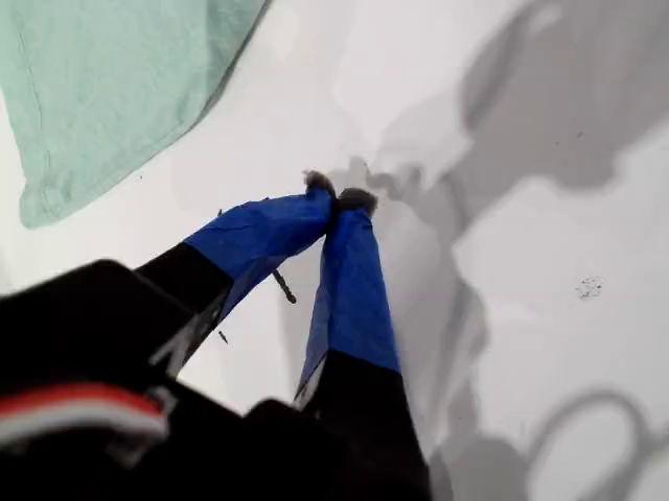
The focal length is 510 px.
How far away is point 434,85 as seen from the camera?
14.3 centimetres

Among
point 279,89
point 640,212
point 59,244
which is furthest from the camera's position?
point 59,244

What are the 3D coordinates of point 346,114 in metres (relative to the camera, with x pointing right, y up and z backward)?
(0.005, 0.043, -0.161)

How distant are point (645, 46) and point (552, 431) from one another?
0.101 metres

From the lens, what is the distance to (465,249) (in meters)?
0.150

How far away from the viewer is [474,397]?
6.12 inches

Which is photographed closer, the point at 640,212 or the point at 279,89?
the point at 640,212

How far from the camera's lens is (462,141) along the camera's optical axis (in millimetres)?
143

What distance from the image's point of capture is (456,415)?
159 millimetres

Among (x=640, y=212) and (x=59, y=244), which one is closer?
(x=640, y=212)

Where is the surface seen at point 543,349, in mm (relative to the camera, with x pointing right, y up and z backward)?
(59, -27, -143)

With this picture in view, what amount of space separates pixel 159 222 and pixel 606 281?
0.568 ft

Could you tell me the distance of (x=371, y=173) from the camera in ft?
0.529

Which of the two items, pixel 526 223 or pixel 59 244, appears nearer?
pixel 526 223

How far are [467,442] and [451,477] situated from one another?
0.047 ft

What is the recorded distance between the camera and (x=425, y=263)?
157 millimetres

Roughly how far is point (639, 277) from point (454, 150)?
5.6 centimetres

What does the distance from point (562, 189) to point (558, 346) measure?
43 mm

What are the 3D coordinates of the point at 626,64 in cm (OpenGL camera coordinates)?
(6.5, 4.1, -11.4)

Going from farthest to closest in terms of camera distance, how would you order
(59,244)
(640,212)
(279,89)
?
(59,244) → (279,89) → (640,212)

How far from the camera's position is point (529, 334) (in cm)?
14.4

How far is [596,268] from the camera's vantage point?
0.424 ft

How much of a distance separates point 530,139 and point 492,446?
0.296ft
